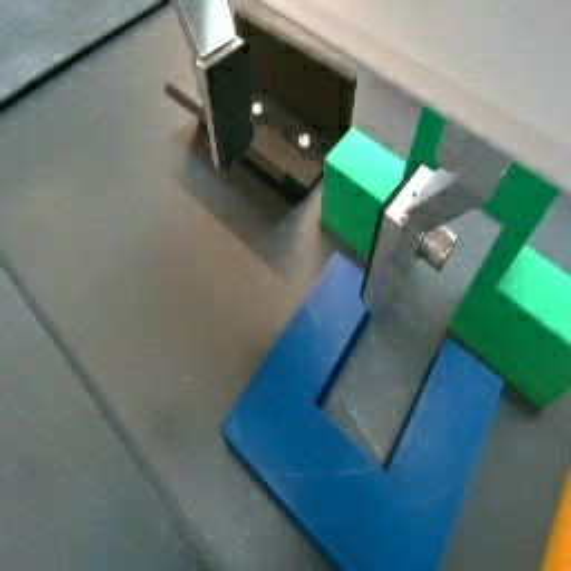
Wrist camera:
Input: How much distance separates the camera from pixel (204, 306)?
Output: approx. 0.229 meters
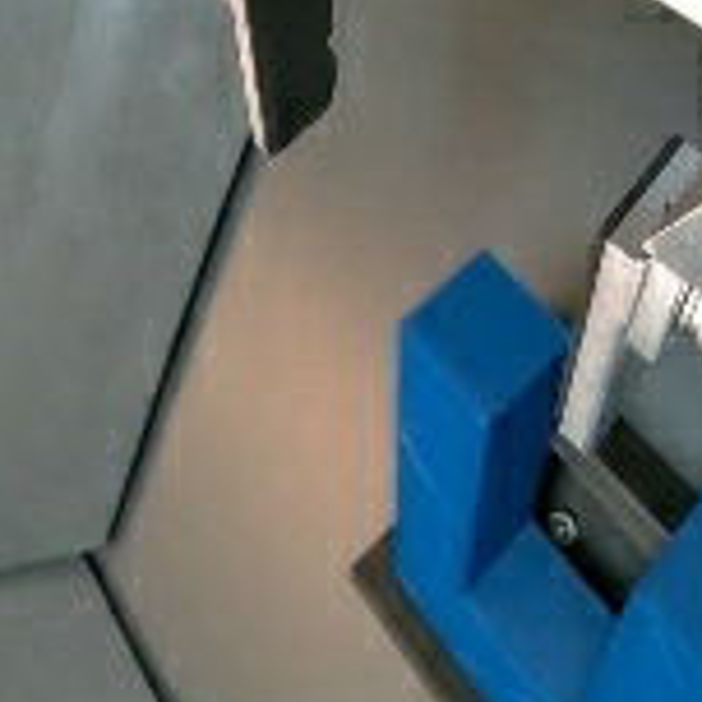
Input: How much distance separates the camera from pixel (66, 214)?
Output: approx. 0.345 meters
